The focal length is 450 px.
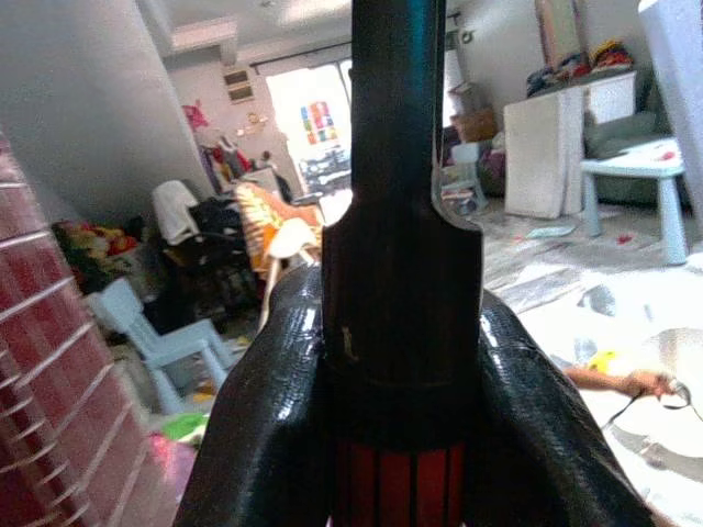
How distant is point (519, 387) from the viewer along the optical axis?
5.8 centimetres

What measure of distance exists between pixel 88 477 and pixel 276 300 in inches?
16.63

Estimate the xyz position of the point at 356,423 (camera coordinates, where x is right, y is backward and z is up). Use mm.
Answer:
(0, -62, -23)

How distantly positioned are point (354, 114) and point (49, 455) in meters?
0.409

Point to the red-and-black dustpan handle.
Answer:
(397, 221)

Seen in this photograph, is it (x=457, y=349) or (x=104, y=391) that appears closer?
(x=457, y=349)

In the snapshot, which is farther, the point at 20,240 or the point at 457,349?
the point at 20,240

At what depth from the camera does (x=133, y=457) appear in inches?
19.49

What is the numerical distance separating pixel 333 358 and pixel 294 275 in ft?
0.076

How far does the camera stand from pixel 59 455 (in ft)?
1.168

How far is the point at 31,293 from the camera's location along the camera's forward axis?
1.297ft

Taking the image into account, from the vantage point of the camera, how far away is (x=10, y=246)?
386mm

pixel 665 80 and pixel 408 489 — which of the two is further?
pixel 665 80

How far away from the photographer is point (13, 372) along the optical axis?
334 mm

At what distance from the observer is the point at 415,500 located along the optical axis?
0.204 feet

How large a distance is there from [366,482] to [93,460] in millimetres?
443

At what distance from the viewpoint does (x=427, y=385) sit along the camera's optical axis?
0.193 ft

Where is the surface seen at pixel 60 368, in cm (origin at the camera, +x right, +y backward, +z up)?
(-26.6, -40.0, -9.7)
